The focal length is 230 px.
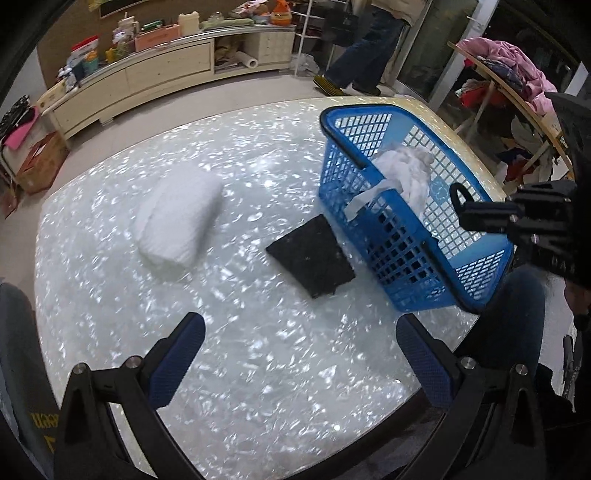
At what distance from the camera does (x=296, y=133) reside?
39.4 cm

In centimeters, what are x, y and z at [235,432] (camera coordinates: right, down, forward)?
(-7.2, 21.0, 18.3)

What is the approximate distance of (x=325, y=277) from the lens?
269 millimetres

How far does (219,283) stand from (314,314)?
118 mm

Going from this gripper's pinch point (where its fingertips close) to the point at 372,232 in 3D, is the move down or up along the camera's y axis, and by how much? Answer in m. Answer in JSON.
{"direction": "up", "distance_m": 0.051}

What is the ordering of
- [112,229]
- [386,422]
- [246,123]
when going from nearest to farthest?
[386,422] < [112,229] < [246,123]

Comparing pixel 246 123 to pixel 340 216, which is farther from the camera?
pixel 246 123

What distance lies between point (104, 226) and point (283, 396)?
13.73 inches

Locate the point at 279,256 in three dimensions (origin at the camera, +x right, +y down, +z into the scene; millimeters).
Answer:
(-24, 11, 271)

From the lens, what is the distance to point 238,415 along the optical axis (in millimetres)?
194

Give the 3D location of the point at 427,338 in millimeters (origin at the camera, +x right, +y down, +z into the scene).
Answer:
(55, 40, 81)

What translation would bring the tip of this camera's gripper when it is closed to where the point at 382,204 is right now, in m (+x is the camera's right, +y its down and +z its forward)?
(0.079, -0.075, 0.070)

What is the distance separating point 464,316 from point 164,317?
1.447ft

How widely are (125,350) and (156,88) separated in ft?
4.96

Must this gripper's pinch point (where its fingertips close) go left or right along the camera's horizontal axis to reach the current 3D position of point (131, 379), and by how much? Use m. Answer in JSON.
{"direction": "left", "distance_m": 0.057}

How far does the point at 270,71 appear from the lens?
1.36 metres

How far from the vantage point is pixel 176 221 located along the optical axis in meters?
0.24

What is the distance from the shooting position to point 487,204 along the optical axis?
133 millimetres

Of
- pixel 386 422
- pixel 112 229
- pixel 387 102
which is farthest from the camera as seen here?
pixel 387 102

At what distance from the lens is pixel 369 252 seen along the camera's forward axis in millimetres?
267

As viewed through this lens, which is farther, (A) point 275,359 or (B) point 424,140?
(B) point 424,140

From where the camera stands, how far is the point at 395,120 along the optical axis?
0.28m

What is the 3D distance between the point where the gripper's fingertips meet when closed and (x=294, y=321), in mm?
133

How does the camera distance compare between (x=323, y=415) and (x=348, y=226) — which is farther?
(x=348, y=226)

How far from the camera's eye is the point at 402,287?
23.8cm

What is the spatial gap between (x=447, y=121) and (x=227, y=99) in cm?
187.6

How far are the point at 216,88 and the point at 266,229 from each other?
1441 mm
